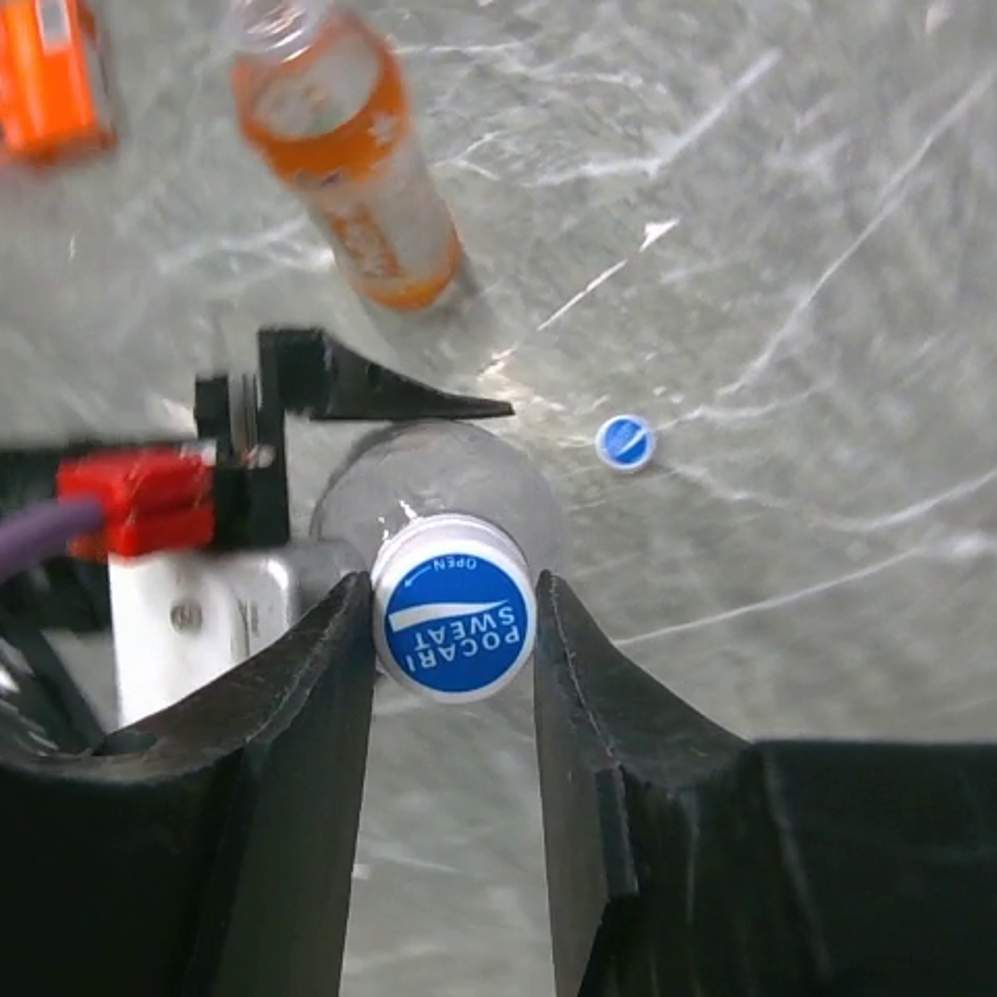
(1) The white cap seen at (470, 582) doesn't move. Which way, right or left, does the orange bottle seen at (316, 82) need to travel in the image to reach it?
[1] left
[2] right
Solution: 2
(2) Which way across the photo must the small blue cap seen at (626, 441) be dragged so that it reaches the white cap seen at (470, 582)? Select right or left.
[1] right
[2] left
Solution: 2
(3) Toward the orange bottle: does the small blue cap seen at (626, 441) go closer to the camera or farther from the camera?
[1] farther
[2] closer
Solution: 2
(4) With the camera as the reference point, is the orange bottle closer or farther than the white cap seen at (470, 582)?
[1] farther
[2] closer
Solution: 1
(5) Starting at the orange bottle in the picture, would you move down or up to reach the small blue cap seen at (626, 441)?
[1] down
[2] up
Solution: 1
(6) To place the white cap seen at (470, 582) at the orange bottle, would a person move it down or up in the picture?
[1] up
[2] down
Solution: 1
